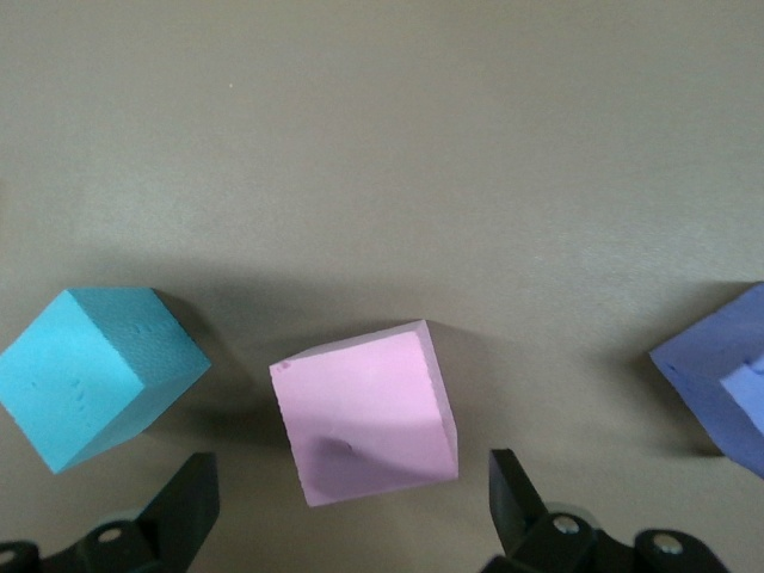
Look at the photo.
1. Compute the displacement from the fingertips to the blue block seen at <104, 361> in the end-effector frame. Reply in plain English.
112 mm to the left, 23 mm up and 42 mm forward to reach the blue block seen at <104, 361>.
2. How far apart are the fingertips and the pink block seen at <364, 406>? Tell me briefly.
About 23 mm straight-line.
